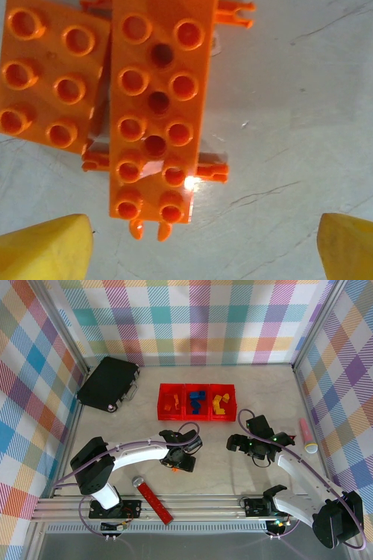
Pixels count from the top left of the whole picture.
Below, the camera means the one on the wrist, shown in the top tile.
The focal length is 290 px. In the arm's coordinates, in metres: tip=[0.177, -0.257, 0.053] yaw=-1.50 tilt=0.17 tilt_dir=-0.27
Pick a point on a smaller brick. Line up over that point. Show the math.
Smaller brick: pixel (49, 69)
Going straight down, the gripper lands at: (200, 197)
Offset right in the image ≈ -0.049 m
Offset up in the image ≈ 0.049 m
Image right, in the arm's axes = (cos(yaw), sin(yaw)) = (cos(-1.50), sin(-1.50)) = (0.071, -0.997)
Image up, in the arm's axes = (-sin(yaw), cos(yaw)) = (0.997, 0.071)
Move = offset right × image right + offset up × image up = -0.049 × (0.071, -0.997) + 0.049 × (0.997, 0.071) = (0.045, 0.052) m
Target = tip + move = (0.177, -0.257) + (0.045, 0.052) = (0.222, -0.205) m
Length of the move = √(0.045² + 0.052²) = 0.069 m
Lined up before the move (within 0.02 m)? 0.069 ≥ 0.02, so no
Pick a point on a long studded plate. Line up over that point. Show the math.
Long studded plate: pixel (160, 81)
Going straight down, the gripper lands at: (200, 197)
Offset right in the image ≈ -0.013 m
Offset up in the image ≈ 0.045 m
Image right, in the arm's axes = (cos(yaw), sin(yaw)) = (cos(-1.50), sin(-1.50)) = (0.071, -0.997)
Image up, in the arm's axes = (-sin(yaw), cos(yaw)) = (0.997, 0.071)
Move = offset right × image right + offset up × image up = -0.013 × (0.071, -0.997) + 0.045 × (0.997, 0.071) = (0.044, 0.016) m
Target = tip + move = (0.177, -0.257) + (0.044, 0.016) = (0.221, -0.241) m
Length of the move = √(0.044² + 0.016²) = 0.047 m
Lined up before the move (within 0.02 m)? 0.047 ≥ 0.02, so no
